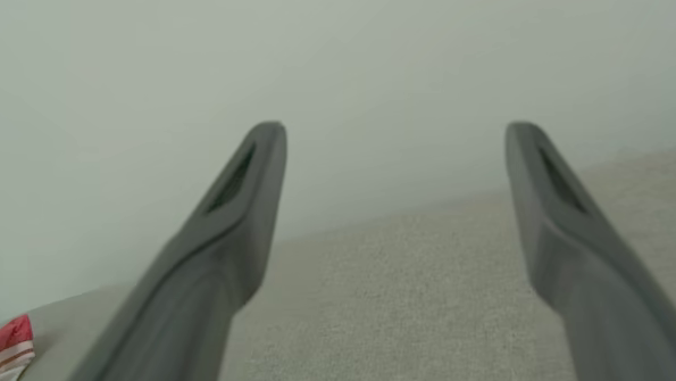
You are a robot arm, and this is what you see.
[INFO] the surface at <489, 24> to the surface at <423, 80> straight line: 9.4 centimetres
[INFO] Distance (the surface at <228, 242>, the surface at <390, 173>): 59.0 centimetres
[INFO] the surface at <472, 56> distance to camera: 56.9 centimetres
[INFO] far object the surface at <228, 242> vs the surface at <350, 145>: The surface at <350, 145>
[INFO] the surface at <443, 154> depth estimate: 63.8 centimetres
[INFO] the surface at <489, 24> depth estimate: 54.7 centimetres
